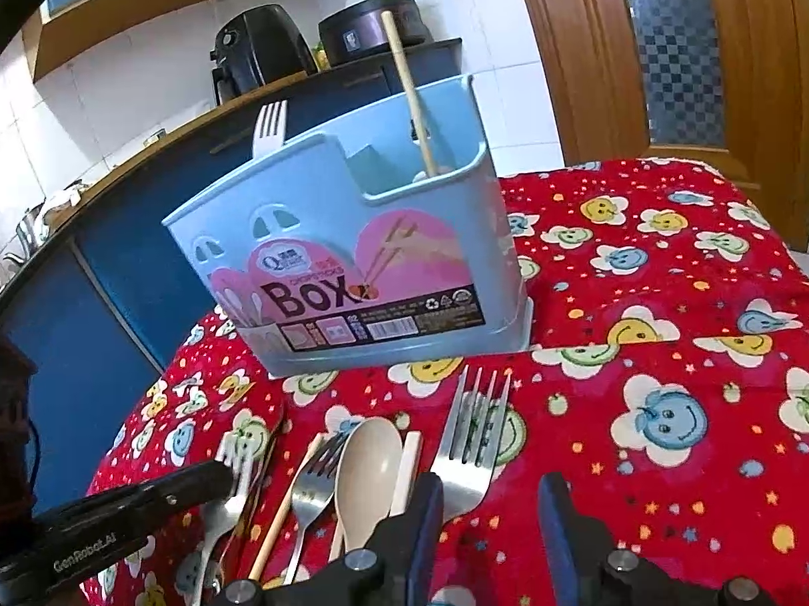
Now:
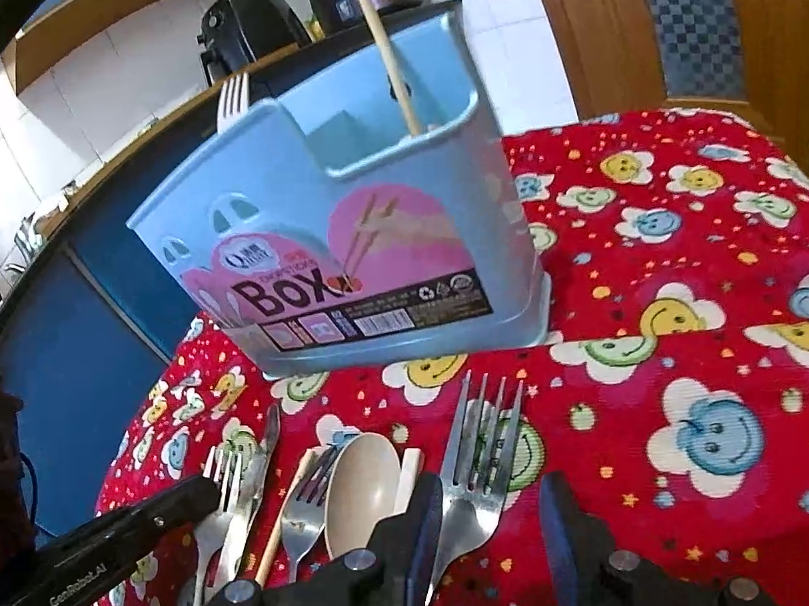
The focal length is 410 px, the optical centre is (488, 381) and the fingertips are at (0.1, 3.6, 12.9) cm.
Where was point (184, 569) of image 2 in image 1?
[183, 546]
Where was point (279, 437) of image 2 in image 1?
[287, 427]
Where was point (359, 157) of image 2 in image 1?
[392, 186]
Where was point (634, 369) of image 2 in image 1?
[600, 368]
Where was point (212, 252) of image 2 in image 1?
[251, 253]
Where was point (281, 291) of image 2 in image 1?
[306, 294]
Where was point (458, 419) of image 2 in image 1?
[455, 408]
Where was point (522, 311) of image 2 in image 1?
[509, 324]
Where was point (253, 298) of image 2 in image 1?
[278, 298]
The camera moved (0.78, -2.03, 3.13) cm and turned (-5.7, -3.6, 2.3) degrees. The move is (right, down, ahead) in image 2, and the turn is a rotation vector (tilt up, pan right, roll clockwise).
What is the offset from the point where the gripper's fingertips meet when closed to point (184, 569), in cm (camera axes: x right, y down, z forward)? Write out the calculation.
Same point in image 1: (183, 546)
Lens distortion: too large to triangulate
Estimated depth ~ 16.0 cm
Right of the camera ~ -16.6 cm
Down from the camera ~ 10.3 cm
Offset = (right, down, depth) - fingertips = (-16.6, 10.3, 16.0) - (0.1, 3.6, 12.9) = (-16.7, 6.7, 3.1) cm
Would closing now pinch that exact spot? no
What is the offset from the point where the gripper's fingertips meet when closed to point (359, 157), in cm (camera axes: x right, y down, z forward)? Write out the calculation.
Same point in image 1: (392, 186)
Lens distortion: too large to triangulate
Estimated depth ~ 15.2 cm
Right of the camera ~ -5.6 cm
Down from the camera ~ -9.7 cm
Offset = (right, down, depth) - fingertips = (-5.6, -9.7, 15.2) - (0.1, 3.6, 12.9) = (-5.7, -13.3, 2.3) cm
Would closing now pinch that exact spot? no
